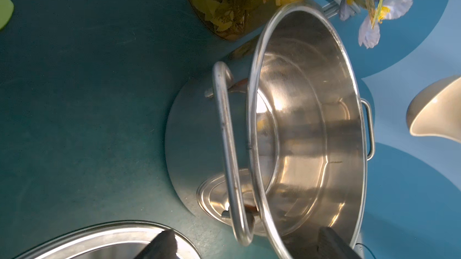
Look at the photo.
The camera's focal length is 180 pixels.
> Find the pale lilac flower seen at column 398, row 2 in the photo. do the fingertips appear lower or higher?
lower
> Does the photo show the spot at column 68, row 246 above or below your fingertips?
below
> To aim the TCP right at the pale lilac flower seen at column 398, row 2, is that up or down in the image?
up
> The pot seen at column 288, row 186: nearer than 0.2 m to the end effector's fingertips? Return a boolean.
false
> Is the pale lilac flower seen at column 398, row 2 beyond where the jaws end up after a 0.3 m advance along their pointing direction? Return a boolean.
false
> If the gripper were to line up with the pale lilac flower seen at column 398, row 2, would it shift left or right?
right
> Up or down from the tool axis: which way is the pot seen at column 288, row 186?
down
